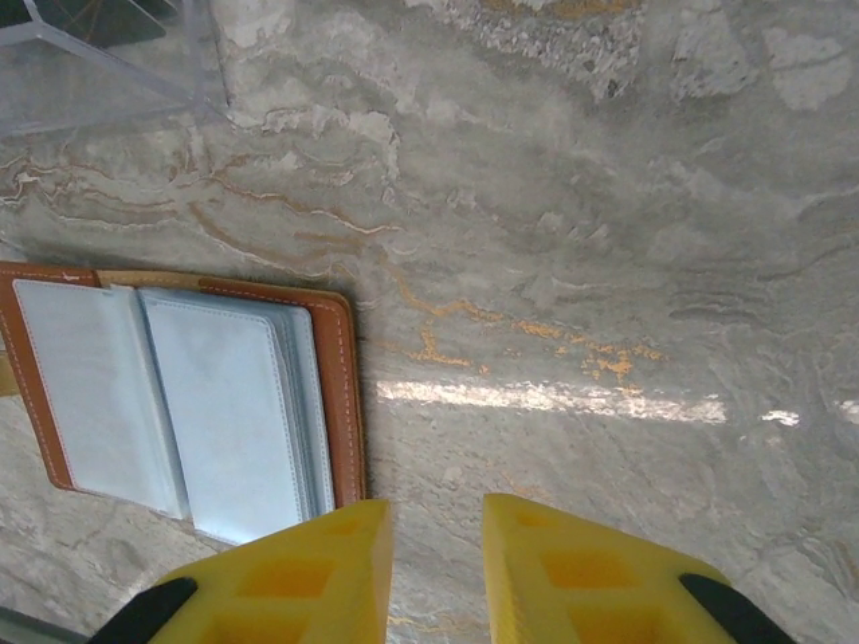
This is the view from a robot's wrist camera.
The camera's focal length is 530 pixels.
Q: Find the gripper displacement, left-right and up-down in the camera view, that aligns it with the leather at pixel (329,309).
[1] left by 1.2 inches and up by 0.5 inches [2] right by 1.2 inches and up by 0.5 inches
A: [1] left by 1.2 inches and up by 0.5 inches
Q: How far forward is the leather at pixel (329,309), measured from the fingertips along where the gripper points?
[1] 1.3 inches [2] 2.7 inches [3] 5.6 inches [4] 11.8 inches
A: [2] 2.7 inches
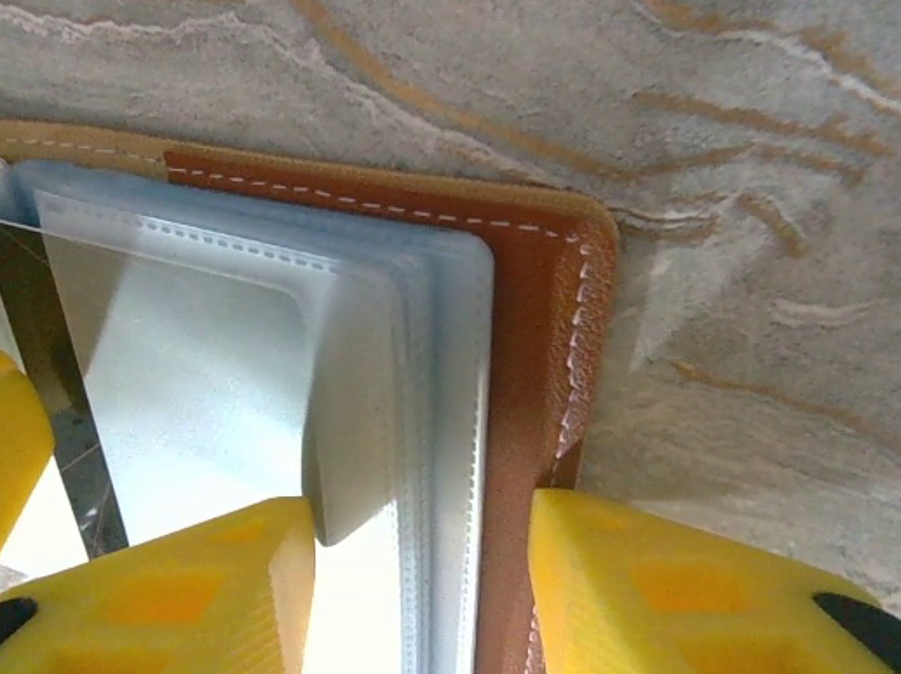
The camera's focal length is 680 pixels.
Q: Find the gripper displacement, left-right and up-down in the camera view, that aligns it with the leather at pixel (549,239).
[1] right by 0.5 inches and up by 1.7 inches [2] right by 0.5 inches and down by 1.7 inches
A: [1] right by 0.5 inches and up by 1.7 inches
